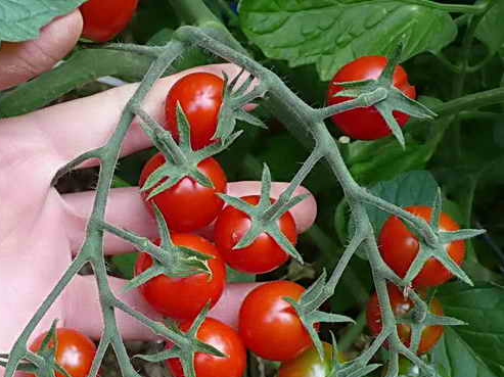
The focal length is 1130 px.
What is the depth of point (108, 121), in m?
0.374
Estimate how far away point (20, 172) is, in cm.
37.0
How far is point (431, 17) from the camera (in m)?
0.383
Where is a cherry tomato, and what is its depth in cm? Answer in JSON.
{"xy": [184, 287], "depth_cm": 33.8}
